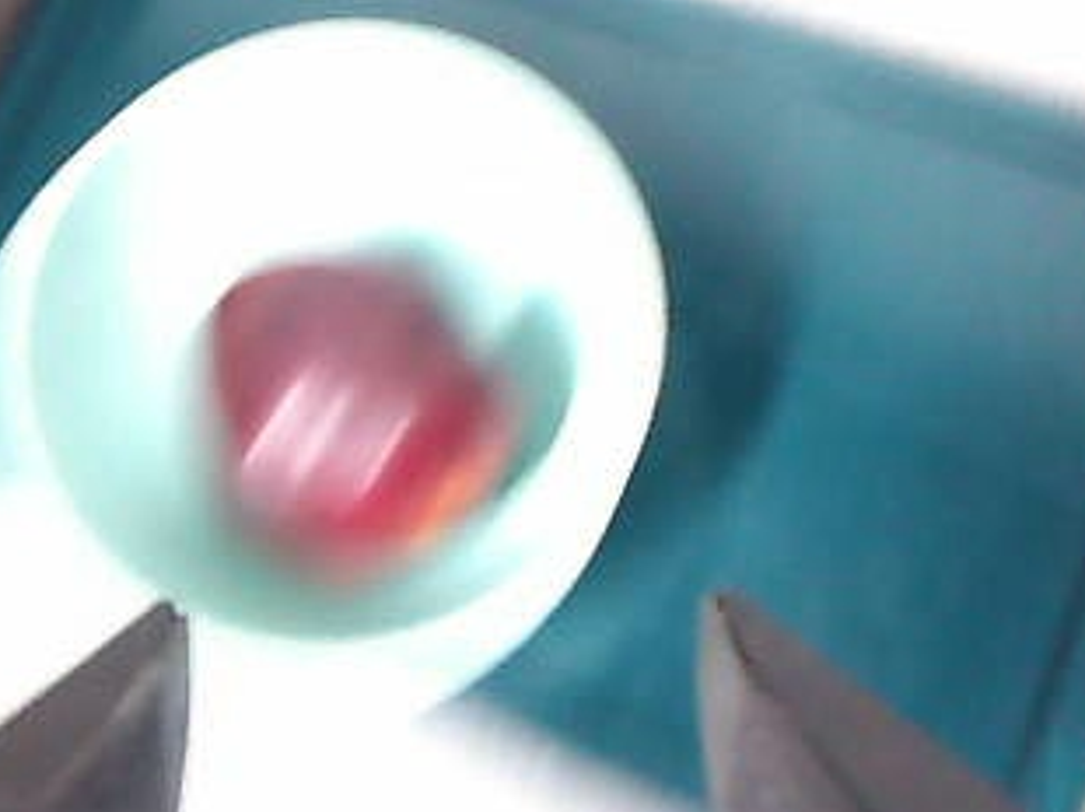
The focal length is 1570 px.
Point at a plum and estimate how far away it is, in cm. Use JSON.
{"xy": [365, 432], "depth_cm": 27.1}
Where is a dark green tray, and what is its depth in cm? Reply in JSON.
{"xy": [974, 309], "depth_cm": 30.9}
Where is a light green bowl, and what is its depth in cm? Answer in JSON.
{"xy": [334, 134], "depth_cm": 31.0}
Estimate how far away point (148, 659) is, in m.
0.11
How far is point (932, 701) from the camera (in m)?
0.29
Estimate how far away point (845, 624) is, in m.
0.30
